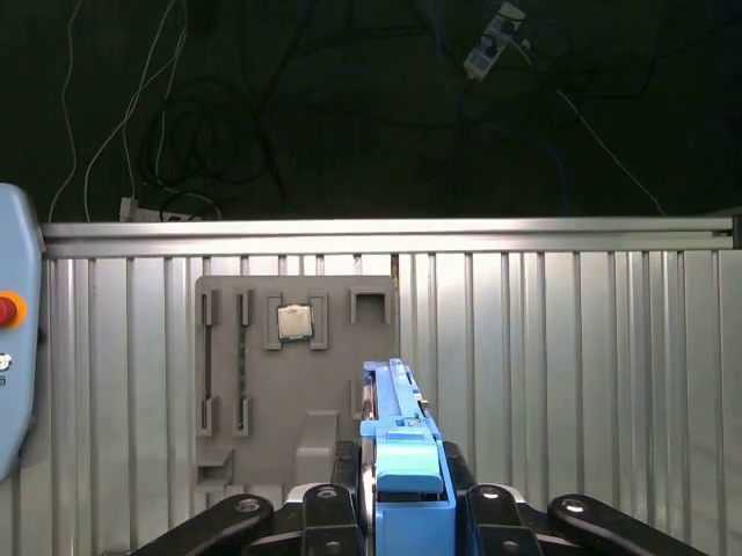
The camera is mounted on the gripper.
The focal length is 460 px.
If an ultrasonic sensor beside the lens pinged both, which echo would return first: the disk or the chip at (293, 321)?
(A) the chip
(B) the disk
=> (B) the disk
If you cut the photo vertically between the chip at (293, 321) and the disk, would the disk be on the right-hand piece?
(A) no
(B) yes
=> (B) yes
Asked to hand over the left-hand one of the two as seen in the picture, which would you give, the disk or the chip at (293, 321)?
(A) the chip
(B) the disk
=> (A) the chip
